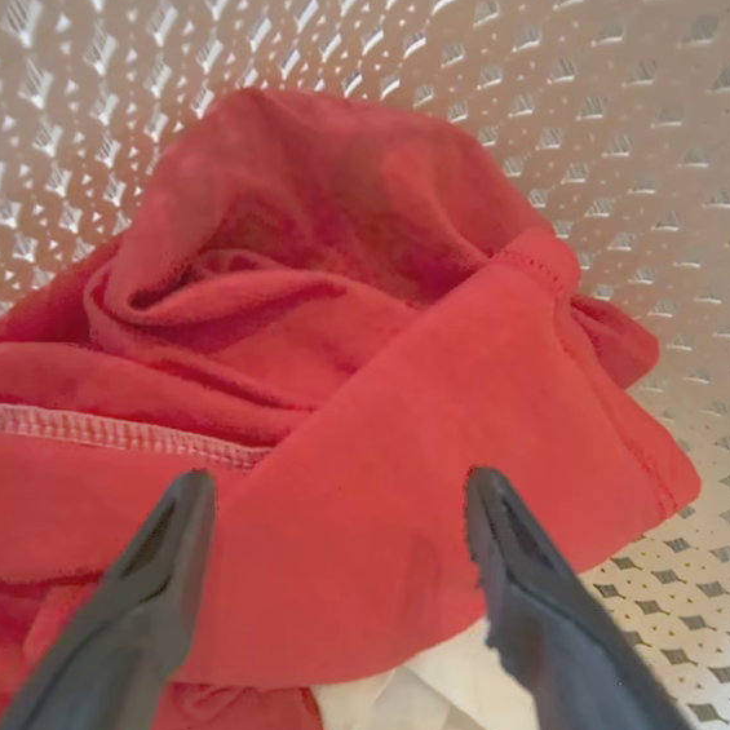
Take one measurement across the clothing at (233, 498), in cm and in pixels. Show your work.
Physical size ≈ 12.1 cm
Opposite edges: (45, 286), (385, 670)
Size in pixels = √((385 - 45)² + (670 - 286)²) = 513 px
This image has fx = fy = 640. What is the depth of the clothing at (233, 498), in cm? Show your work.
Depth = focal length · physical size / size in pixels = 640 · 12.1 / 513 = 15.1 cm
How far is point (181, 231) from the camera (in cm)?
14.1
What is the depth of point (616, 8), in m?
0.142
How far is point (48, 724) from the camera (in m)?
0.062
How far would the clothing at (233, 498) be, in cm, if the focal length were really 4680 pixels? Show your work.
Depth = focal length · physical size / size in pixels = 4680 · 12.1 / 513 = 110.4 cm
